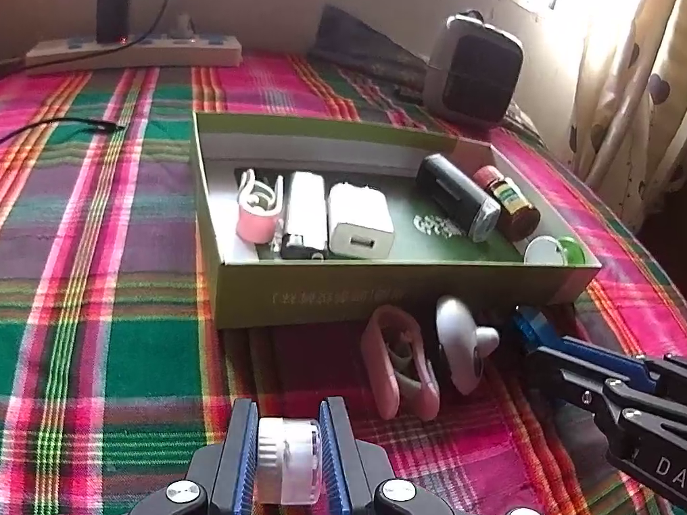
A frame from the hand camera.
Question: Sweeping your eyes across this photo in one direction, from which side, left or right, should you start so that the small bottle seen at (520, 217) is seen before the white charger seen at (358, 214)?
Answer: right

Question: If the image were flipped so that up becomes down, which side of the small bottle seen at (520, 217) would the pink clip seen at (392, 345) be on, left or right?
Answer: left

Question: With a depth crop keeping only points farther than some threshold, which of the small bottle seen at (520, 217) or the pink clip could be kept while the other is removed?
Answer: the small bottle

Question: If rows were numbered upward starting from the bottom edge, which of the pink clip or the small bottle seen at (520, 217) would be in a higher-numbered row?
Answer: the small bottle

Question: Someone ordered these by distance from the lens, farthest first: the small bottle seen at (520, 217), then the pink clip. Is that wrong or correct?
Answer: correct

Question: If the image is read out row by row starting from the top, is the white charger reached after the pink clip?
Answer: no

